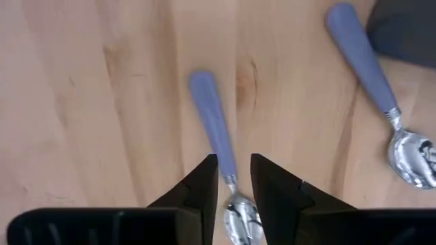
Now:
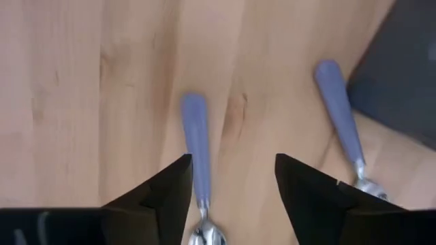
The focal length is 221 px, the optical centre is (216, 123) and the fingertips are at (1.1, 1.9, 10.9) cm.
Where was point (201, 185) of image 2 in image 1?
[226, 164]
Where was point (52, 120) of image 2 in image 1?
[76, 122]
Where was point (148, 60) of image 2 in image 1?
[149, 48]
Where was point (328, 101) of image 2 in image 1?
[345, 50]
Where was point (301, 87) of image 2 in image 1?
[313, 41]
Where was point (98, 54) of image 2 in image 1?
[102, 51]
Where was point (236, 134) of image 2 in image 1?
[251, 105]
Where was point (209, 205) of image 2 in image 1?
[237, 180]
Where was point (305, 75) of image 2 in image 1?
[316, 24]
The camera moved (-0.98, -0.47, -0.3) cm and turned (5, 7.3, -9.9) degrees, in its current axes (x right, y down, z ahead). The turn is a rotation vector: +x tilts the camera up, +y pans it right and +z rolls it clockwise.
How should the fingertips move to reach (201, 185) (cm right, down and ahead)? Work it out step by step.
Same point in image 1: (226, 164)
Lens distortion: small
Corrected for the turn = (226, 164) rotated by (-5, -7.3, 9.9) degrees = (189, 183)
Parallax in x = 189 - 201 = -12 px
Pixels from centre = 189 - 216 = -27 px
Depth = (focal length * move right - pixels from centre * move ahead) / parallax = (221 * (-0.98) - (-27) * (-0.3)) / (-12) = (-216.58 - 8.1) / (-12) = -224.68 / (-12) = 18.7 cm
Right of the camera = (x - centre x) * depth / focal length = (201 - 216) * 18.7 / 221 = -1.3 cm
Down from the camera = (y - centre y) * depth / focal length = (185 - 123) * 18.7 / 221 = 5.2 cm
From the fingertips = (right, down, depth) - fingertips = (-1.3, 5.2, 18.7) - (1.1, 1.9, 10.9) = (-2.4, 3.3, 7.8) cm
Is that point where the fingertips would close? no
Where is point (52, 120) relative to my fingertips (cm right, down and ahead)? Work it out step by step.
Same point in image 1: (76, 122)
Lens distortion: small
Corrected for the turn = (76, 122) rotated by (-5, -7.3, 9.9) degrees = (34, 113)
Parallax in x = 34 - 52 = -18 px
Pixels from centre = 34 - 216 = -182 px
Depth = (focal length * move right - pixels from centre * move ahead) / parallax = (221 * (-0.98) - (-182) * (-0.3)) / (-18) = (-216.58 - 54.6) / (-18) = -271.18 / (-18) = 15.1 cm
Right of the camera ≈ -11.4 cm
Down from the camera ≈ -0.2 cm
From the fingertips = (right, down, depth) - fingertips = (-11.4, -0.2, 15.1) - (1.1, 1.9, 10.9) = (-12.5, -2.1, 4.2) cm
Is that point where the fingertips would close? no
